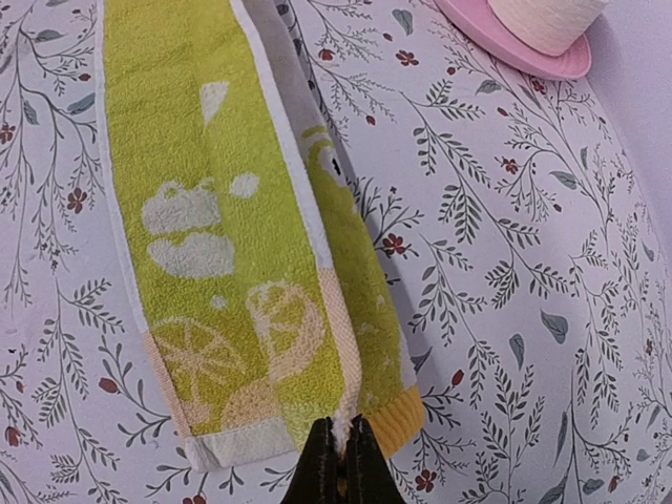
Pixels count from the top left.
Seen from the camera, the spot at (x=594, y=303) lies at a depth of 0.224 m.
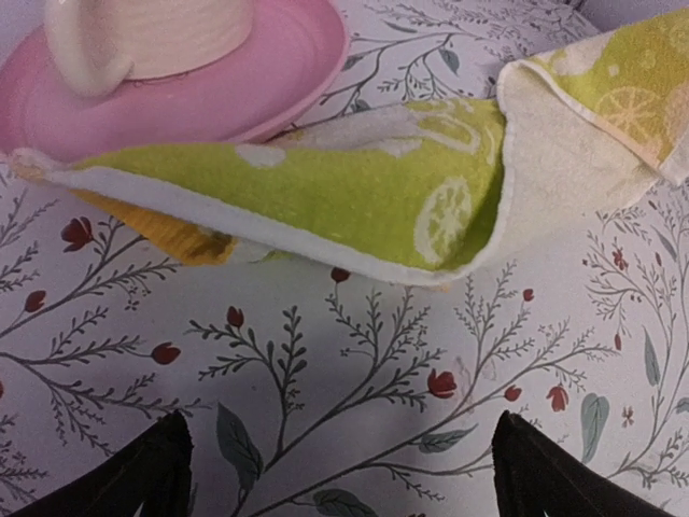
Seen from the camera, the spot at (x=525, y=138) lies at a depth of 0.169 m.
